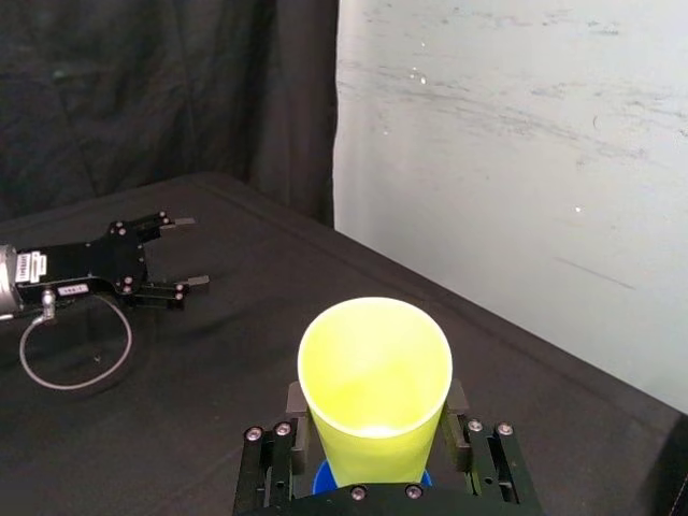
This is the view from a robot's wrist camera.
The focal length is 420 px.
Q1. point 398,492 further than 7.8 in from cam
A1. no

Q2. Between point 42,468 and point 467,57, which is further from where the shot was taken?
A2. point 467,57

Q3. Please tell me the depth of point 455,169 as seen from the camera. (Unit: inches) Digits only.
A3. 30.3

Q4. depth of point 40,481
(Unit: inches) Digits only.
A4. 12.5

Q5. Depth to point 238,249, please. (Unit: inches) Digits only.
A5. 23.8

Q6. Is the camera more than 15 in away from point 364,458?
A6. no

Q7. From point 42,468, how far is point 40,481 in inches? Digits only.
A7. 0.5

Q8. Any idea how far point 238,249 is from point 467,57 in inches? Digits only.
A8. 18.6

